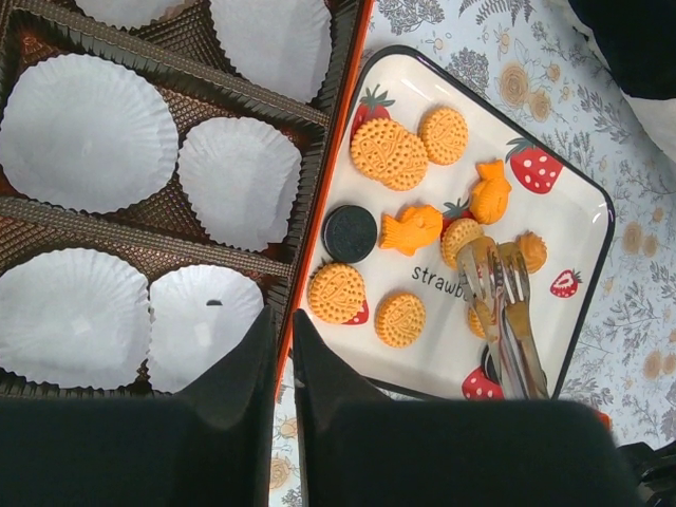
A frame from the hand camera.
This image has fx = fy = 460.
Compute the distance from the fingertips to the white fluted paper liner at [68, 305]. 19.8 cm
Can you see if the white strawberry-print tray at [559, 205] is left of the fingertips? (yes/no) No
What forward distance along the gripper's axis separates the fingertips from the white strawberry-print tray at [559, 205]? 26.6 cm
